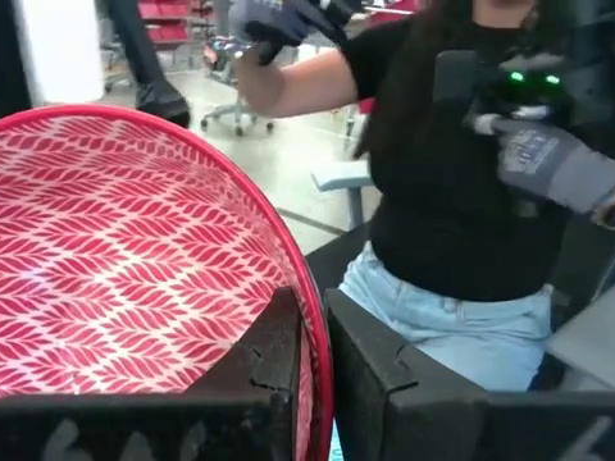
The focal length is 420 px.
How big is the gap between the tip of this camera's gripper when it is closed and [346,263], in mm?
882

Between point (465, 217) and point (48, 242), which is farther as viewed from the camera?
point (465, 217)

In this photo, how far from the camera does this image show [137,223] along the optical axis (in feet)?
0.384

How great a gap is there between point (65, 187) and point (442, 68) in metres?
0.456

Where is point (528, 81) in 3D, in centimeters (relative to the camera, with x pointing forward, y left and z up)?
(44.8, -22.7, 15.4)

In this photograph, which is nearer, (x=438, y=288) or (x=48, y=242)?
(x=48, y=242)

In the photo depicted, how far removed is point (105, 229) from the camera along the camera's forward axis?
4.63 inches

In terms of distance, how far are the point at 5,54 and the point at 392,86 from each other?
505 mm

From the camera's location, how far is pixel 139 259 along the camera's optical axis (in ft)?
0.392

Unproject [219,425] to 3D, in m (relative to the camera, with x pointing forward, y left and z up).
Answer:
(0.035, 0.008, -0.017)

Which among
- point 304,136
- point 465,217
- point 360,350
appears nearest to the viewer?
point 360,350

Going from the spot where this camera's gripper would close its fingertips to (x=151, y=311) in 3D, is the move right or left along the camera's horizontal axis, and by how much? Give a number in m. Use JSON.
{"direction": "left", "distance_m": 0.047}

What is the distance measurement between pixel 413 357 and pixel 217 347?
64 millimetres

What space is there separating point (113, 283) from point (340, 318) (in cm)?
7.2

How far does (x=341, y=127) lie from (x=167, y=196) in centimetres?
403.0

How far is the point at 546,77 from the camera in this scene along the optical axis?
1.433ft

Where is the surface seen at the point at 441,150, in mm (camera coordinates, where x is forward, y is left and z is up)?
(599, -185, 112)

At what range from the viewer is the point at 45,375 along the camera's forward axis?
11.4 cm

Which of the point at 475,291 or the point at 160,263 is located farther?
the point at 475,291

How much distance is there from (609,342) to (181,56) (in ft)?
15.299

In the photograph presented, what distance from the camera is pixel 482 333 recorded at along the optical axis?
675 millimetres

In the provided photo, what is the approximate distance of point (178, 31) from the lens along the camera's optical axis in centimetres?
433.9

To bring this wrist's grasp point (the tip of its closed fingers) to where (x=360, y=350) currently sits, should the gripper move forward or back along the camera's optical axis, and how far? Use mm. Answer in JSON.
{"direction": "back", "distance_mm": 38}

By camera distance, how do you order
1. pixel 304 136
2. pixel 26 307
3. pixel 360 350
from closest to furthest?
pixel 360 350
pixel 26 307
pixel 304 136

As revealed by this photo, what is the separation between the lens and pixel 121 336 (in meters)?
0.118

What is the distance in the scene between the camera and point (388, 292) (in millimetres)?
744

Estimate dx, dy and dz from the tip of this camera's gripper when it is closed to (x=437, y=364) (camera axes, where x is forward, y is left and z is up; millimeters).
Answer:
(-41, -20, -1)
